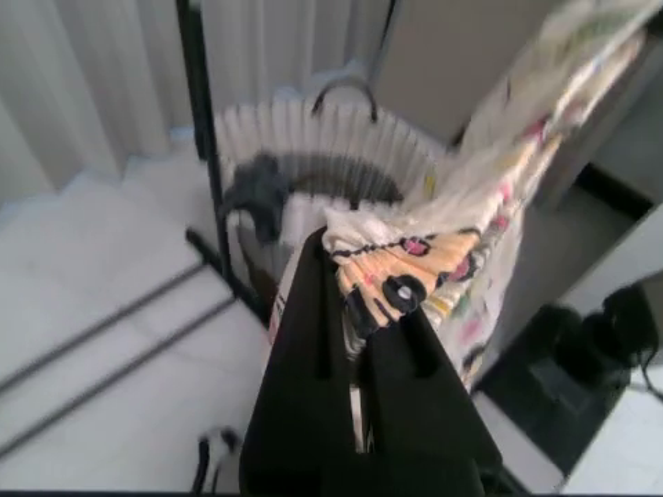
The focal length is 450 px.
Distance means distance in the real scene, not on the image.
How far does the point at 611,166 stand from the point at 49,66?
169.4 cm

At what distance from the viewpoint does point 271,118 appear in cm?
102.2

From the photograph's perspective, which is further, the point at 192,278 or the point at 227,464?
the point at 192,278

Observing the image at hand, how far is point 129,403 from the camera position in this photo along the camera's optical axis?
99.6cm

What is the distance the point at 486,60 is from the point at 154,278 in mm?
1213

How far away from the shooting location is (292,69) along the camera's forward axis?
5.552 feet

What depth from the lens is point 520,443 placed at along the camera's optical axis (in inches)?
22.48

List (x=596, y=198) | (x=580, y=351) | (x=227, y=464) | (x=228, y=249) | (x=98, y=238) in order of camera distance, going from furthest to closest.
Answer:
1. (x=596, y=198)
2. (x=98, y=238)
3. (x=228, y=249)
4. (x=227, y=464)
5. (x=580, y=351)

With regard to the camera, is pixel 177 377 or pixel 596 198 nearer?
pixel 177 377

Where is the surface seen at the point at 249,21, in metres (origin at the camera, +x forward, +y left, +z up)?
(1.399, 0.261, 0.719)

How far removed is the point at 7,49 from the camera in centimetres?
100.8

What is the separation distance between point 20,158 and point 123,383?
700mm

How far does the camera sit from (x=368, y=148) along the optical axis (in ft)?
3.523

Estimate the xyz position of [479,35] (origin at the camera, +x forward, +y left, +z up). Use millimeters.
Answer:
(1419, -459, 663)

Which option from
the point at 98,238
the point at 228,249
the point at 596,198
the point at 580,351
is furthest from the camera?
the point at 596,198

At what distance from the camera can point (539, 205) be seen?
152.8 cm

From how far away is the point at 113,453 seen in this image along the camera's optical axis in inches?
36.54

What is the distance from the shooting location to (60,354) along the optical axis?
1037 millimetres

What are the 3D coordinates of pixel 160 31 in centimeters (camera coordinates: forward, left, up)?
(122.8, 48.1, 61.3)

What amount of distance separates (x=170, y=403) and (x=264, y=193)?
1.896ft

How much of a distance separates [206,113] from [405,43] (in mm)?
1065

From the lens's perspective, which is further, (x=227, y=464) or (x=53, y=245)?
(x=53, y=245)

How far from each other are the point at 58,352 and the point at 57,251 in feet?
1.065
